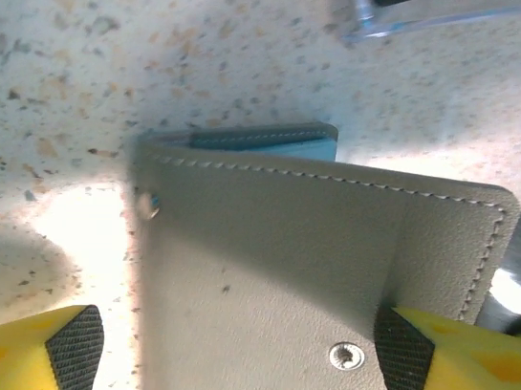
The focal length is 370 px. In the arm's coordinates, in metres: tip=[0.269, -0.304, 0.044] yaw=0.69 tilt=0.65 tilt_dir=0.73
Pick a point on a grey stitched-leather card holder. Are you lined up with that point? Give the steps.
Grey stitched-leather card holder: at (292, 247)
Going straight down, the gripper lands at: (214, 299)
Offset right in the picture ≈ 0.015 m
Offset up in the picture ≈ 0.019 m
Picture right, in the arm's axes = (cos(yaw), sin(yaw)) = (cos(0.69), sin(0.69)) = (0.771, 0.637)
Picture up, in the arm's axes = (-sin(yaw), cos(yaw)) = (-0.637, 0.771)
Move = offset right × picture right + offset up × picture up = 0.015 × (0.771, 0.637) + 0.019 × (-0.637, 0.771) = (-0.001, 0.024) m
Target = tip + move = (0.269, -0.304) + (-0.001, 0.024) = (0.268, -0.280) m
Distance to move = √((-0.001)² + 0.024²) = 0.024 m
Lined up (within 0.02 m)? 0.024 ≥ 0.02, so no
